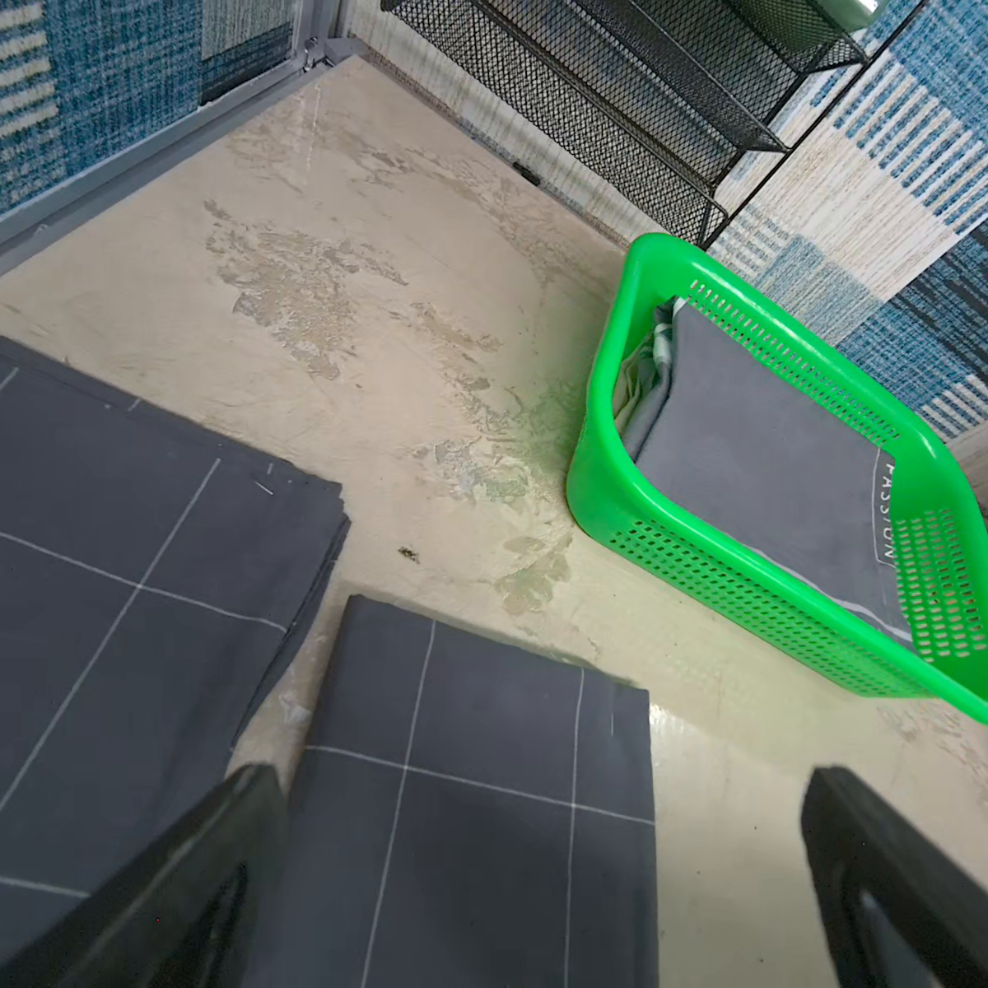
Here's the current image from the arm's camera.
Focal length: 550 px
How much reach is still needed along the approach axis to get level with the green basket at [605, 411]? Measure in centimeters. Around 22.8 cm to go.
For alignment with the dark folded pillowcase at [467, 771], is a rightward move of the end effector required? No.
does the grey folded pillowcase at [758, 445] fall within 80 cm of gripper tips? Yes.
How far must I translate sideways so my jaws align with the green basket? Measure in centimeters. Estimate: 2.9 cm right.
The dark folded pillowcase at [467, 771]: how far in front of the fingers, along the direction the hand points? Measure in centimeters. 11.7 cm ahead.
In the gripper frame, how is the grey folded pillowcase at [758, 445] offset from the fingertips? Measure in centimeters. Using the gripper's own axes, the move from the fingertips to the grey folded pillowcase at [758, 445] is 15.8 cm right, 8.0 cm down and 32.5 cm forward.
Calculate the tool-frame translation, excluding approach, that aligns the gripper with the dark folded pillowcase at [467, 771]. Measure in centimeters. Move the gripper 4.1 cm left and 15.0 cm down.
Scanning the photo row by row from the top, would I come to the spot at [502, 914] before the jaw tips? No.
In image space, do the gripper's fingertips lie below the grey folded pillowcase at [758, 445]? Yes.
